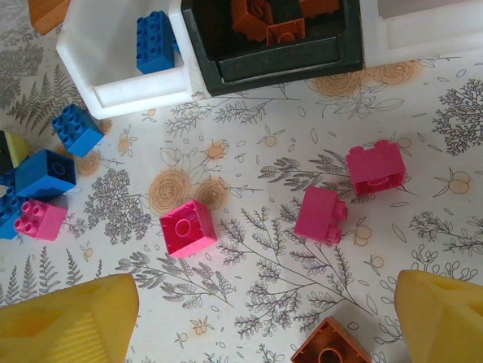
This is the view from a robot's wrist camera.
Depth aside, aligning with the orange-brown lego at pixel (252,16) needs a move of 0.008 m to the left and 0.074 m up.
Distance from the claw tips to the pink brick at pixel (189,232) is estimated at 0.146 m.
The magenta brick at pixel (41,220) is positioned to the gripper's left.
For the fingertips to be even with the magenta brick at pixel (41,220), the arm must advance 0.170 m.
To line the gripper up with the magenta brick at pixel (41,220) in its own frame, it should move 0.201 m to the left and 0.093 m down.
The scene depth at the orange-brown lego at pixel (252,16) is 0.261 m.
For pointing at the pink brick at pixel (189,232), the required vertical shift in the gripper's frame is down.
